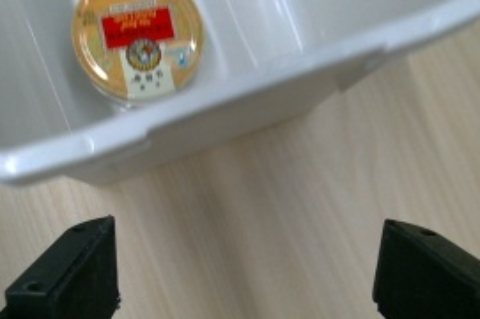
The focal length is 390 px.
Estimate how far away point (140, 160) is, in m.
0.201
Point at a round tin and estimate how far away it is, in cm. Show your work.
Position in the image: (137, 38)
Endpoints: (77, 52), (201, 52)
Size in pixels = 201 − 77 = 124 px
Physical size ≈ 6.3 cm
Depth = focal length × physical size / size in pixels = 390 × 6.3 / 124 = 19.8 cm
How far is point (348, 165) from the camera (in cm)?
24.2
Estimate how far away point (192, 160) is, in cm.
23.4
